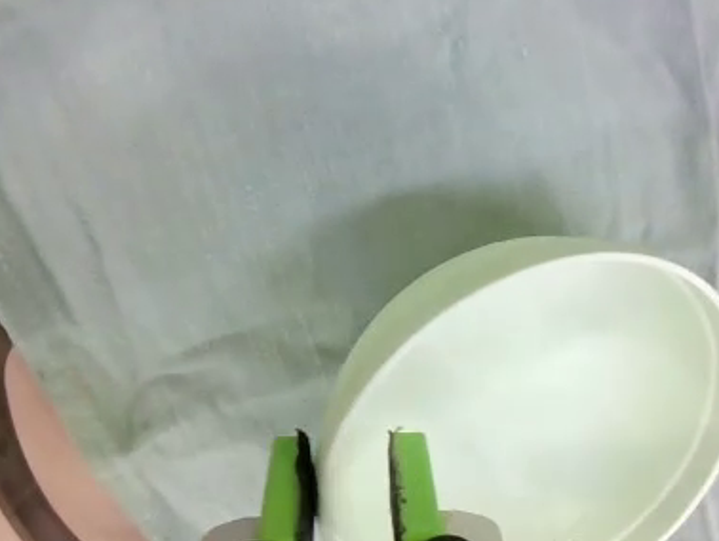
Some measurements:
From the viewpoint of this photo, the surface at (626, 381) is 16.9 cm away.
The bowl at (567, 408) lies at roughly 17.4 cm from the camera.
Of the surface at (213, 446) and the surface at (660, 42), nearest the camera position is the surface at (660, 42).
